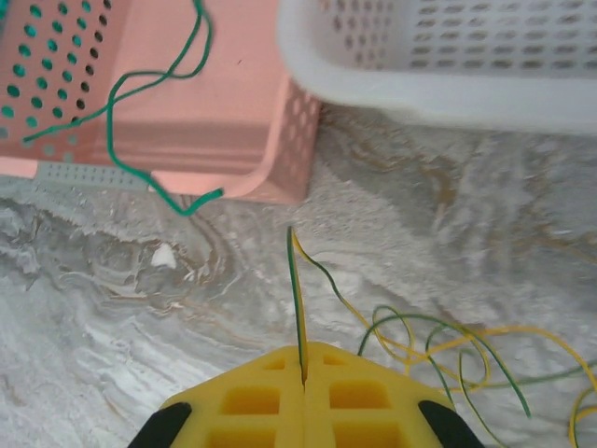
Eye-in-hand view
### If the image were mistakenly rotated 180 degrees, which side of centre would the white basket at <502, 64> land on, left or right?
left

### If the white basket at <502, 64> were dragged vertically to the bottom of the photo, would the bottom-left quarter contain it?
no

